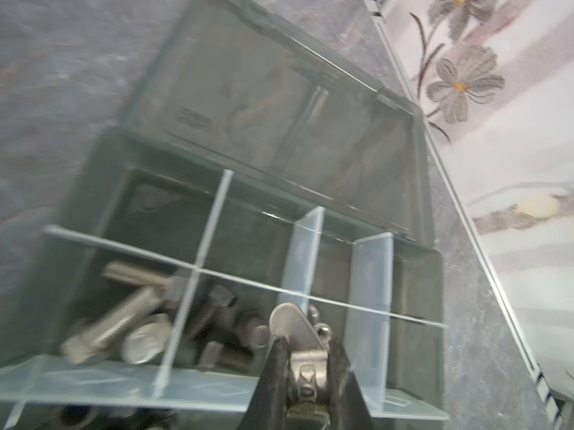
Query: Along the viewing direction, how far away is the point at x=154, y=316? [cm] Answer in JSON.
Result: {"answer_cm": 16.4}
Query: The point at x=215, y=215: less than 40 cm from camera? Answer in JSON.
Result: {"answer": true}
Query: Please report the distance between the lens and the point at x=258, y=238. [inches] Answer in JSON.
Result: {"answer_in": 8.5}
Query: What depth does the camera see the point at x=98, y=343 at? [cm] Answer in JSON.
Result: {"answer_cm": 14.9}
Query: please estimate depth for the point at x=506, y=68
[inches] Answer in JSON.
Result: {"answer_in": 12.0}
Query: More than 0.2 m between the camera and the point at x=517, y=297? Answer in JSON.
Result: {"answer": true}
